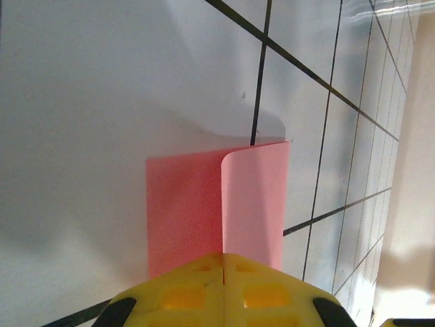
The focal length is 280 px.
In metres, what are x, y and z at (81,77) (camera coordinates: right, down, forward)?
(-0.032, -0.020, 0.067)

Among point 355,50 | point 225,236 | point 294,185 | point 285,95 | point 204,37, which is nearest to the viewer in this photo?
point 204,37

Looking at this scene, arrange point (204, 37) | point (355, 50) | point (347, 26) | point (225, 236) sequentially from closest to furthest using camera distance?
1. point (204, 37)
2. point (225, 236)
3. point (347, 26)
4. point (355, 50)

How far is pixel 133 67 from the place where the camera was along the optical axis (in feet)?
0.255

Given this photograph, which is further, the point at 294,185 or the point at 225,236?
the point at 294,185

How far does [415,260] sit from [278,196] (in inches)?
25.63

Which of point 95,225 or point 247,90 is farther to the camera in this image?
point 247,90

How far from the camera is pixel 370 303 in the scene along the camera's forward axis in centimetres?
58.2

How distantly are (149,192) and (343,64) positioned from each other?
0.201 metres

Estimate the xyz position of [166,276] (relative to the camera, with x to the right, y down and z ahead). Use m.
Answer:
(-0.013, 0.030, 0.075)

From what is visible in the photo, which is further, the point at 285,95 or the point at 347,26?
the point at 347,26

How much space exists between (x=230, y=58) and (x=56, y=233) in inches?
3.33

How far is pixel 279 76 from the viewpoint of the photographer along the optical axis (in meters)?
0.144

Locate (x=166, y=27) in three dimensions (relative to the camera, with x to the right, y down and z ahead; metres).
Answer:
(-0.015, -0.041, 0.085)

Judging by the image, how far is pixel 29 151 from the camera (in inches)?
2.38

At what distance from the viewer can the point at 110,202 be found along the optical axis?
0.078 meters

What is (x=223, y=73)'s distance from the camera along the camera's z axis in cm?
10.9

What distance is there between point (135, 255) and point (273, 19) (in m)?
0.118

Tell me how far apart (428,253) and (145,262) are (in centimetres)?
73.2

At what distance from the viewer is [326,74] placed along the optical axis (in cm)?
19.9

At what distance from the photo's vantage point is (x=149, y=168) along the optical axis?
0.087 meters

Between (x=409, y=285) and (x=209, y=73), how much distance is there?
29.61 inches

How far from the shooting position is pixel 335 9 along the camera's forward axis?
19.6 cm
